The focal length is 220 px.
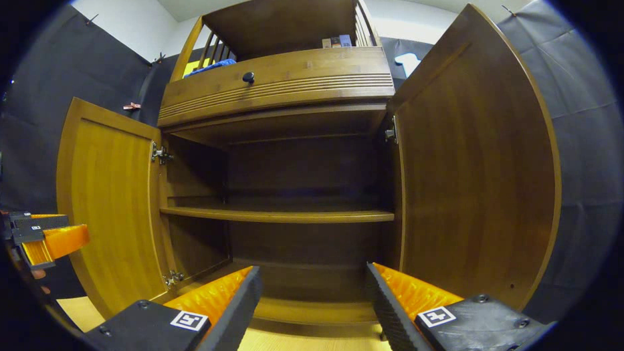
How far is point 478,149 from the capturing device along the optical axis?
14.5 cm

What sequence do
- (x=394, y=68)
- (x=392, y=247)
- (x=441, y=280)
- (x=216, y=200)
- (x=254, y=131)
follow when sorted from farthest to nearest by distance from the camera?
(x=394, y=68)
(x=216, y=200)
(x=254, y=131)
(x=392, y=247)
(x=441, y=280)

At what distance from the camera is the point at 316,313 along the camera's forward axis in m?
0.44

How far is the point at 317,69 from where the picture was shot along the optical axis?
1.274 ft

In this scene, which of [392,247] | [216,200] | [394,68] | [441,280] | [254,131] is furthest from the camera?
[394,68]

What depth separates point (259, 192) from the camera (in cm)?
75.8

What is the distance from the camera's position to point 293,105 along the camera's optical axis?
402 millimetres

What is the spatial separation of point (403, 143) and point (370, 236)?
523mm

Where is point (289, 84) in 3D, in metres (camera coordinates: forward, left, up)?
(0.396, 0.044, 0.208)

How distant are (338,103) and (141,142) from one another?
0.47 meters

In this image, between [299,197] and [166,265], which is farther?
[299,197]

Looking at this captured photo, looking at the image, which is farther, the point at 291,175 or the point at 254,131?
the point at 291,175

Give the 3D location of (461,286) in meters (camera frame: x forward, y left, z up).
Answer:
(0.149, -0.151, -0.128)

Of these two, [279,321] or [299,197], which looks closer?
[279,321]

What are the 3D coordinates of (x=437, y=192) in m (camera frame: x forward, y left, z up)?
(0.225, -0.151, -0.024)

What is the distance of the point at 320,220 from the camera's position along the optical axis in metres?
0.38

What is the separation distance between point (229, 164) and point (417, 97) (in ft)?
2.32

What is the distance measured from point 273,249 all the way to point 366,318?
0.47 m

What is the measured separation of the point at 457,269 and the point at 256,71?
525mm

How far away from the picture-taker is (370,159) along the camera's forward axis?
722 millimetres

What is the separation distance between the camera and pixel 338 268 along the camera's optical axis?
2.421 ft

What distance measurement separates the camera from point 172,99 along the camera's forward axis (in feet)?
1.45

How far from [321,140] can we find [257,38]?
59.8 cm
